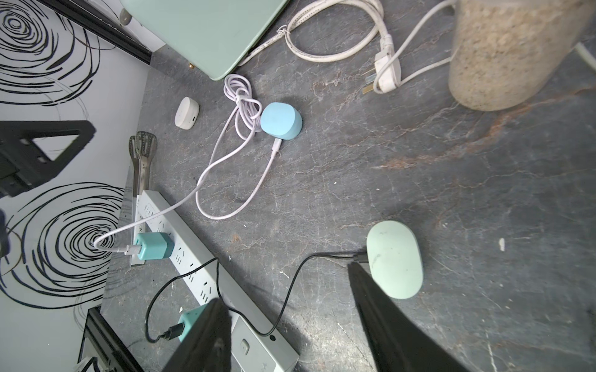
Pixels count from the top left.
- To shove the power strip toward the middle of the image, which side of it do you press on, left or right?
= left
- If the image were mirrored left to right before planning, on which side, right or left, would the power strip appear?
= right
